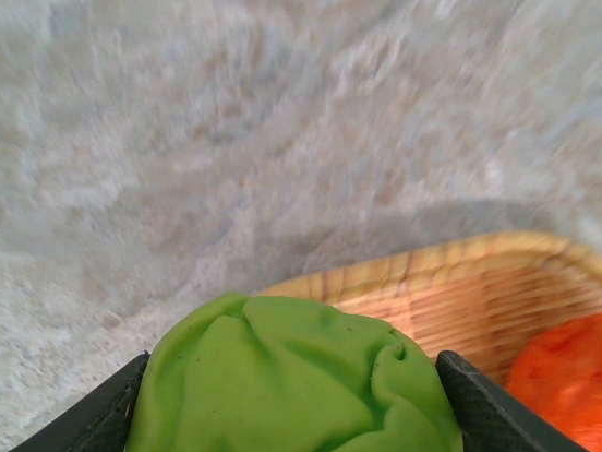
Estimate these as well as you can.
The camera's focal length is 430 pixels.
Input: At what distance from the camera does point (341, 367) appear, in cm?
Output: 8.4
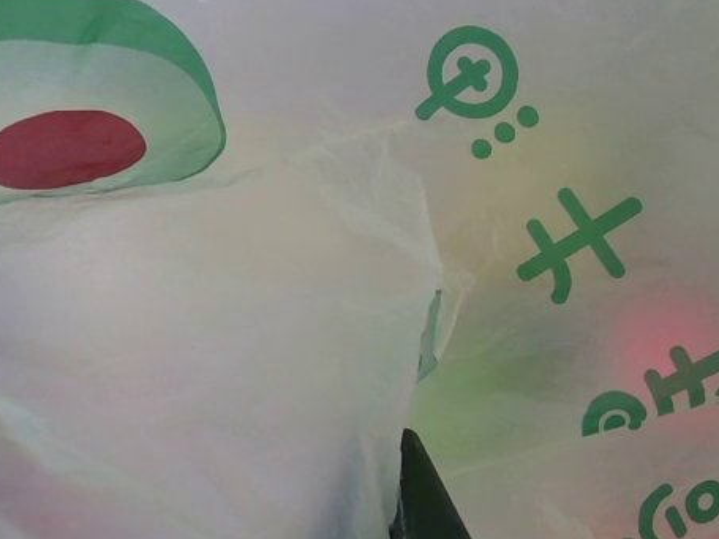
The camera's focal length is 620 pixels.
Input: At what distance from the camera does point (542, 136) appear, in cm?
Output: 20.6
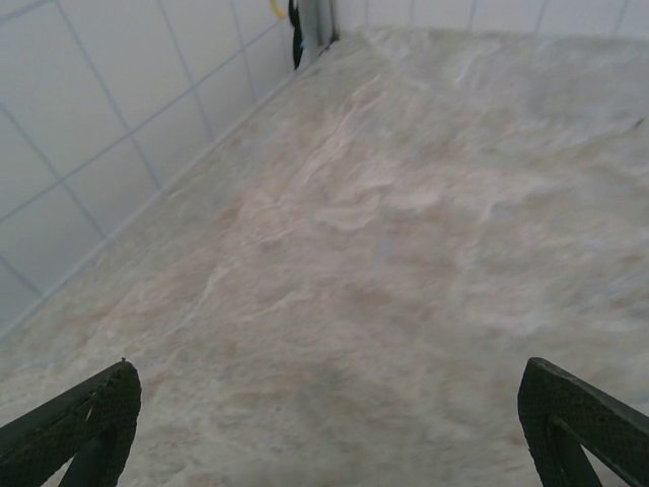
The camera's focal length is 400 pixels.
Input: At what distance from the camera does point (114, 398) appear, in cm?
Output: 8.5
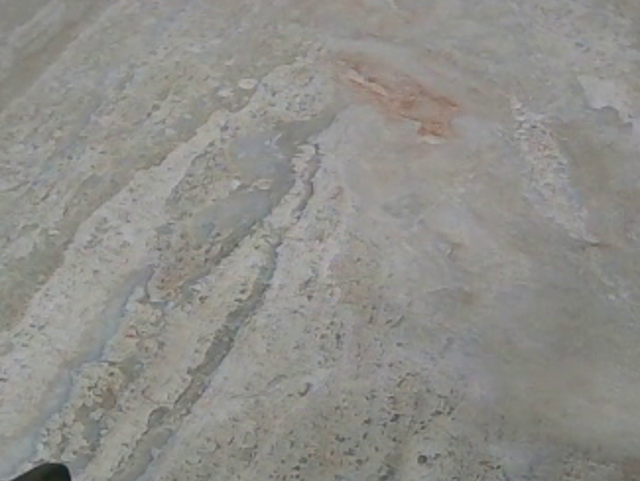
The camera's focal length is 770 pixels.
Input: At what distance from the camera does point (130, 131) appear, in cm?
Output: 24.1
